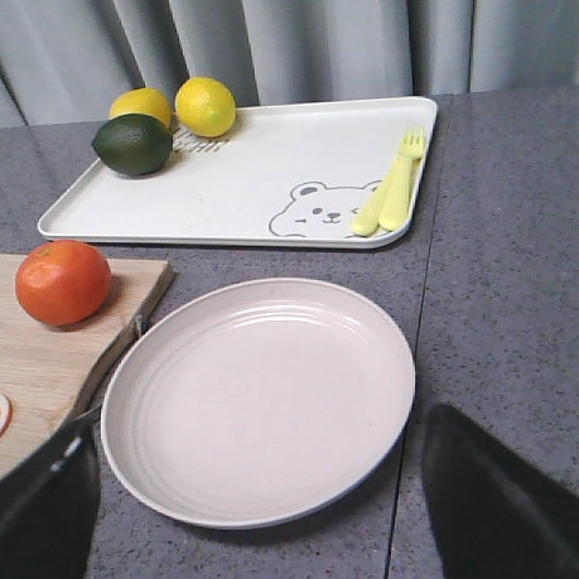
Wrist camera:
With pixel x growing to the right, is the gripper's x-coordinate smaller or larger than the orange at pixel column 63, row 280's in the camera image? Larger.
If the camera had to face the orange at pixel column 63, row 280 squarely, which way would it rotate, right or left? Left.
